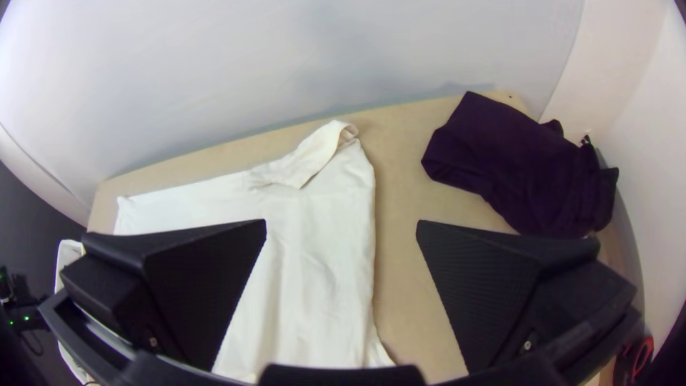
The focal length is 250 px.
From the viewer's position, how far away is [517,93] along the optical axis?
0.51 m

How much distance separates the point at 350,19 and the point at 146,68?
36.9 centimetres

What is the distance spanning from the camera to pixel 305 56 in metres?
0.38

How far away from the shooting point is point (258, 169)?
39.3 centimetres

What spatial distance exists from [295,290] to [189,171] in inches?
13.02

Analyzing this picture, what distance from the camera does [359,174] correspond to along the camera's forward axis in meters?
0.34

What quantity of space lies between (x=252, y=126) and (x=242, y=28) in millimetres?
219

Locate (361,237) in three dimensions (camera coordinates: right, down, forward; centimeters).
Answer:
(2.3, 9.3, 30.1)

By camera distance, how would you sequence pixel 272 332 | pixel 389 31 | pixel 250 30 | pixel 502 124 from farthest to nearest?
pixel 389 31
pixel 250 30
pixel 502 124
pixel 272 332

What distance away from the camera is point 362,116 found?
42.1 centimetres

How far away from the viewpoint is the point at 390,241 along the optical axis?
0.988 feet

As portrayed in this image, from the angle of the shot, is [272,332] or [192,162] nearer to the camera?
[272,332]

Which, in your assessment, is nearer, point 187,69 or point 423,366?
point 423,366

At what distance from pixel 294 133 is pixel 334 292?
0.27 m

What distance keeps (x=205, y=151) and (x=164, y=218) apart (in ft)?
0.54

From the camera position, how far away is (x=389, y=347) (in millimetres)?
229

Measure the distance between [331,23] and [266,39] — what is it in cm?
10.5

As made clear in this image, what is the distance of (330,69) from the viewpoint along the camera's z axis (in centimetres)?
40.9

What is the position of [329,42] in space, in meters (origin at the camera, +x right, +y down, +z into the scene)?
(-0.022, -0.197, 0.364)

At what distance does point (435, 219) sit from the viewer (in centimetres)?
30.4

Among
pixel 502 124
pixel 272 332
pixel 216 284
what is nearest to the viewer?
pixel 216 284

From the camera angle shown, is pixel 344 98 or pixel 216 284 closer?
pixel 216 284

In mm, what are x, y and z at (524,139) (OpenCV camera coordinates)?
(247, -33, 268)
